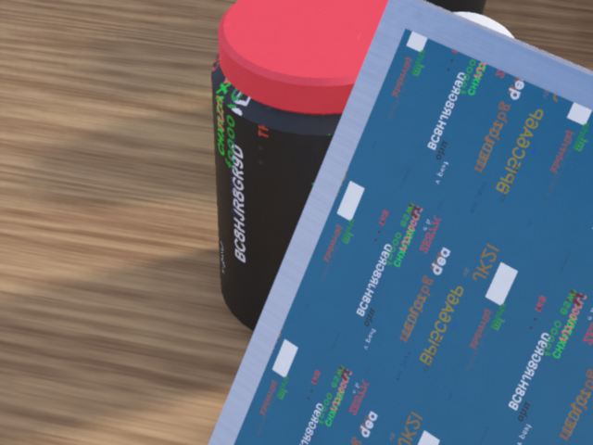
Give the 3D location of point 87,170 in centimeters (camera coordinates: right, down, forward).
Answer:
(-10.2, -2.6, 56.3)

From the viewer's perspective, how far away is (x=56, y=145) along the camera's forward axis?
1.897 feet

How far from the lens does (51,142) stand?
58.0 centimetres

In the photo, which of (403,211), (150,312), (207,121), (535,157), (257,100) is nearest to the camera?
(535,157)

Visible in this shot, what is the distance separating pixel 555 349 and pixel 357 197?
7.3cm

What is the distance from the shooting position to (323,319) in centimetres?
34.2

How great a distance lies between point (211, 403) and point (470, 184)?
0.18 meters

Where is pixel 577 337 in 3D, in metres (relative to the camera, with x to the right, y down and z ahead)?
(0.073, 0.030, 0.299)

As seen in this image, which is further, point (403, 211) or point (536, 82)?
point (403, 211)

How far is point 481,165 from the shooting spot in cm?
31.5

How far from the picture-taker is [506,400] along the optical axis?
31.0cm

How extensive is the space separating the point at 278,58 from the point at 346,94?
27mm

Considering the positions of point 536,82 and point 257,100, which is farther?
point 257,100

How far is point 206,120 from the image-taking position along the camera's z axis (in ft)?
1.96

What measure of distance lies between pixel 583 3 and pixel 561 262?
42.9 cm

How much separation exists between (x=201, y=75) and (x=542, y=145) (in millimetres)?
349

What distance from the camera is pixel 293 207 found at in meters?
0.42

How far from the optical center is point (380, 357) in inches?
13.05

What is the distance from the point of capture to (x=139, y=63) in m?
0.64

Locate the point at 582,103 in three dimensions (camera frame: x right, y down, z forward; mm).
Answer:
(74, -31, 299)

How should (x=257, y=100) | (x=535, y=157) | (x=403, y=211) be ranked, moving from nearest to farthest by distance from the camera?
(x=535, y=157) → (x=403, y=211) → (x=257, y=100)

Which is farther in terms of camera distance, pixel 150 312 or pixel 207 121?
pixel 207 121

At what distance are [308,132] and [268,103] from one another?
1.7 centimetres
